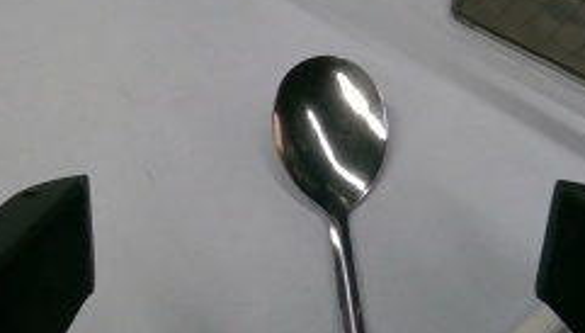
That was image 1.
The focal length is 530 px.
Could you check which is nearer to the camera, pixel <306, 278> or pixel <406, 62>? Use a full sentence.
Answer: Of the two, pixel <306, 278> and pixel <406, 62>, the one nearest the camera is pixel <306, 278>.
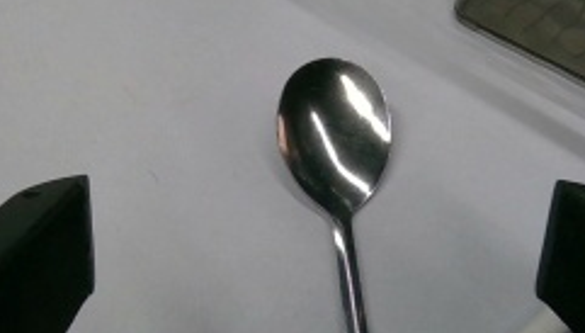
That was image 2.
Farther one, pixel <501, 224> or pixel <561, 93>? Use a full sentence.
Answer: From the camera's viewpoint, the farther of pixel <501, 224> and pixel <561, 93> is pixel <561, 93>.
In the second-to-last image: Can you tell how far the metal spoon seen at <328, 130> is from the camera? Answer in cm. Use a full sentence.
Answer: From the lens, the metal spoon seen at <328, 130> is about 16.3 cm away.
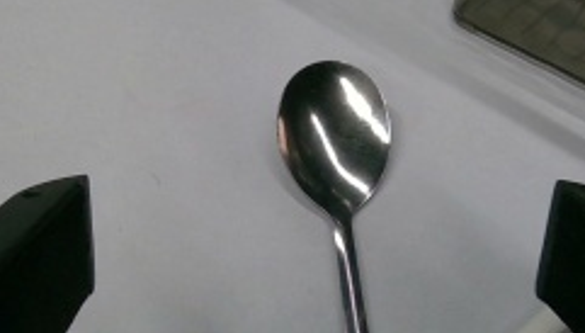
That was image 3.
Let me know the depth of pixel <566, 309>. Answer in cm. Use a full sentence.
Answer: Judging by eye, pixel <566, 309> is 8.9 cm from the camera.
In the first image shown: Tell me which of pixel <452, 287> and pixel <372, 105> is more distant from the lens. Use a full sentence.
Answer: Ranking pixel <452, 287> and pixel <372, 105> by depth, the farther comes out as pixel <372, 105>.
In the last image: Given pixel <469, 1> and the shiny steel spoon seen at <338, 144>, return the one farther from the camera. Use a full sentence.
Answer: In terms of distance to the camera, between pixel <469, 1> and the shiny steel spoon seen at <338, 144> the larger belongs to pixel <469, 1>.
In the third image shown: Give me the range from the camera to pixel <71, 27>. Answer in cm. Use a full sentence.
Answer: Pixel <71, 27> sits 21.9 cm from the camera.
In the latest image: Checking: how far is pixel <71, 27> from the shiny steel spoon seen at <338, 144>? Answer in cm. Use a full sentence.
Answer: The actual distance between pixel <71, 27> and the shiny steel spoon seen at <338, 144> is close to 13.2 cm.
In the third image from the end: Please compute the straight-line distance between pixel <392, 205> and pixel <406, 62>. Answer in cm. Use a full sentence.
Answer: The distance from pixel <392, 205> to pixel <406, 62> is 6.4 cm.
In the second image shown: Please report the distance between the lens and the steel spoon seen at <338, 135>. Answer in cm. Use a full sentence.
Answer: Measured from the camera, the steel spoon seen at <338, 135> is 16.3 cm away.
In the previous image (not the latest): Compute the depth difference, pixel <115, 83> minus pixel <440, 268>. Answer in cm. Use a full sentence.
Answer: The extra depth of pixel <115, 83> over pixel <440, 268> is 4.7 cm.
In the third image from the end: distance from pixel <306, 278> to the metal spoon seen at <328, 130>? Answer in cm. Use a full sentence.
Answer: The distance of pixel <306, 278> from the metal spoon seen at <328, 130> is about 4.6 cm.
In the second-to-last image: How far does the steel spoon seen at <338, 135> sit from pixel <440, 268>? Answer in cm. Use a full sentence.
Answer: The steel spoon seen at <338, 135> lies at a distance from pixel <440, 268> of about 4.9 cm.
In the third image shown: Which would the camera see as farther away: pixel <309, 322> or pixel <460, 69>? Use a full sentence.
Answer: Seen from the camera, of pixel <309, 322> and pixel <460, 69> the further one is pixel <460, 69>.
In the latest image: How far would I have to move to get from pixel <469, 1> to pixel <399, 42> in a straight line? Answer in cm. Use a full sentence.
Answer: The distance of pixel <469, 1> from pixel <399, 42> is about 3.0 cm.
